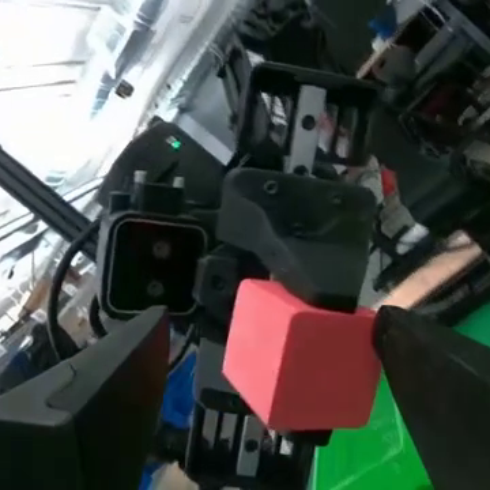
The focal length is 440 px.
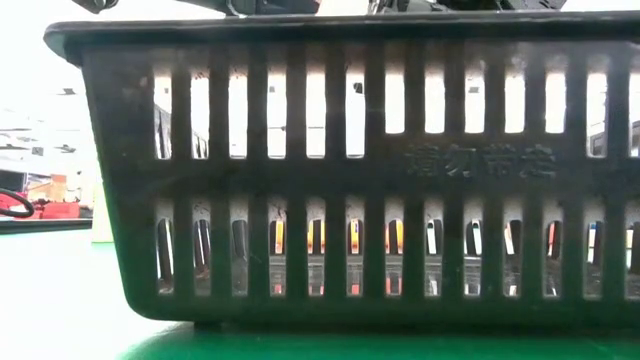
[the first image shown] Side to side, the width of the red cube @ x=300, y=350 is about 4cm.
